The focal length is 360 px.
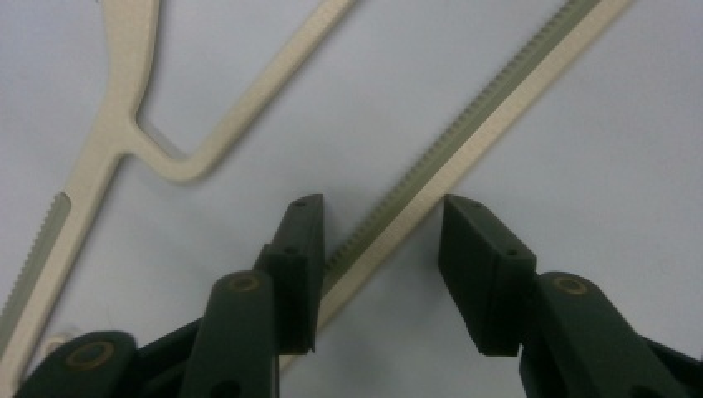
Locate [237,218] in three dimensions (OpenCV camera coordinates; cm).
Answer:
(-3.5, 0.6, 11.1)

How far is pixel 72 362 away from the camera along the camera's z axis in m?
0.051

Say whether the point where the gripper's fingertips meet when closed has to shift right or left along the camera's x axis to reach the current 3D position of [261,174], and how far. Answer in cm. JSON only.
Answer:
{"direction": "left", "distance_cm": 3.6}

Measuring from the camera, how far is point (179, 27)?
10.5 centimetres

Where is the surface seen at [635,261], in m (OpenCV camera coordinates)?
(0.086, 0.019, 0.107)

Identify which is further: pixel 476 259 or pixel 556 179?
pixel 556 179

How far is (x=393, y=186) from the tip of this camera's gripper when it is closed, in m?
0.012

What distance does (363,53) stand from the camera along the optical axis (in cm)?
10.4

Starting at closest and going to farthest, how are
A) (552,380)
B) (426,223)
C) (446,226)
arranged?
(552,380) → (446,226) → (426,223)

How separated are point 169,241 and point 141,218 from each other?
1.1cm

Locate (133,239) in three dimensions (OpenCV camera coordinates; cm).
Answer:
(-6.9, 1.3, 11.3)

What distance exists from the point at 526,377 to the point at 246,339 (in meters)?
0.052

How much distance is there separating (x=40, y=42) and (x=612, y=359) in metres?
0.157

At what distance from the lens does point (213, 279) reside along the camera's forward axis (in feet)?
0.373

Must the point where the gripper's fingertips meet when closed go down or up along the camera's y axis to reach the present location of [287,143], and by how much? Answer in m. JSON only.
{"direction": "up", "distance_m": 0.023}

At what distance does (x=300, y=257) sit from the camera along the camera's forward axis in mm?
66

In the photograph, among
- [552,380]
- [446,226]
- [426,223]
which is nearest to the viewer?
[552,380]

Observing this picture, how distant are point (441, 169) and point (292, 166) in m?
0.044

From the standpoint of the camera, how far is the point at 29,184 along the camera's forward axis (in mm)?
111

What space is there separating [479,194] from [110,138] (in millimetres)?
113

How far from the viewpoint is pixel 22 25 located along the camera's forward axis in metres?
0.107

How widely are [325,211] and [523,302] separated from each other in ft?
0.196

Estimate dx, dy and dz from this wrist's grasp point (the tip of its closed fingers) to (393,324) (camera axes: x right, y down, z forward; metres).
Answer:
(0.005, 0.033, 0.001)

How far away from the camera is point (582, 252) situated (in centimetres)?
10.8

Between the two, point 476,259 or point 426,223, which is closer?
point 476,259

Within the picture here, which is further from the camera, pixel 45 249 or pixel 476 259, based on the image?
pixel 45 249

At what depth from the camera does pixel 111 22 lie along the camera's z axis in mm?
105
